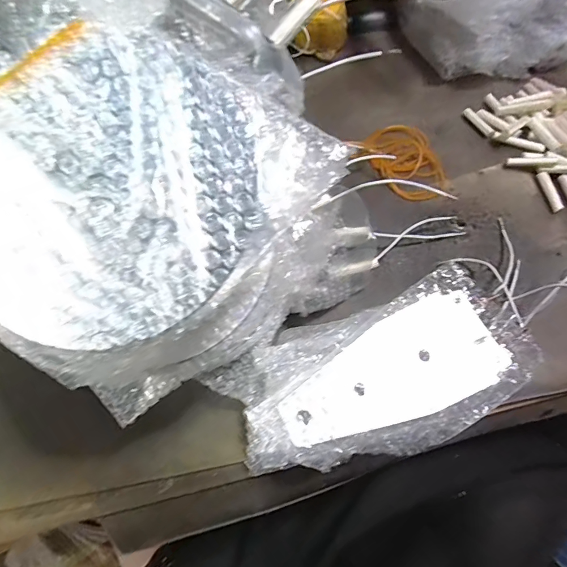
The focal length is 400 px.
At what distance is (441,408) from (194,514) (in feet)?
0.59

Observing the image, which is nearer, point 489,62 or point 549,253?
point 549,253

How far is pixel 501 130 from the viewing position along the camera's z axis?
0.35 metres

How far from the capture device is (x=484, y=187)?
33.3cm

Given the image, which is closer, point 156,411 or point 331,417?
point 331,417

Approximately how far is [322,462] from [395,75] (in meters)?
0.37

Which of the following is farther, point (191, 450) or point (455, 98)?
point (455, 98)

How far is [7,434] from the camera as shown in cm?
27.4

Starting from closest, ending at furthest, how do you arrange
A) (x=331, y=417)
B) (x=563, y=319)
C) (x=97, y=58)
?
(x=97, y=58)
(x=331, y=417)
(x=563, y=319)

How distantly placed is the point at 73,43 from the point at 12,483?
0.891ft

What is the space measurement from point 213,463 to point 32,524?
12.0 centimetres

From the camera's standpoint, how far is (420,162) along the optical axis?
0.34 metres

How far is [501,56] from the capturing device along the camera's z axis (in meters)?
0.37

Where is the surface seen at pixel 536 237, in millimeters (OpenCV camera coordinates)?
(206, -38, 316)

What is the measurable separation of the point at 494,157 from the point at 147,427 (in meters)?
0.36

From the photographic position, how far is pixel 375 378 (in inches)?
9.42

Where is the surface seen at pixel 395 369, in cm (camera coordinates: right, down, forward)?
(6.9, 5.3, 24.2)

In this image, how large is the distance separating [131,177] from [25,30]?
0.06 m

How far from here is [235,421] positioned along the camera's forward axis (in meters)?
0.28

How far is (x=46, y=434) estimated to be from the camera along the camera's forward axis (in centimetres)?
27.3

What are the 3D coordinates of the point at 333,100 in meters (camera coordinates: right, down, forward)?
(0.051, -0.184, 0.399)

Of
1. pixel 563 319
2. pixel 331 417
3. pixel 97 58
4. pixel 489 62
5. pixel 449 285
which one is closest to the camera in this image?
pixel 97 58

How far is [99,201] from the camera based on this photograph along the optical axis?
0.16 m
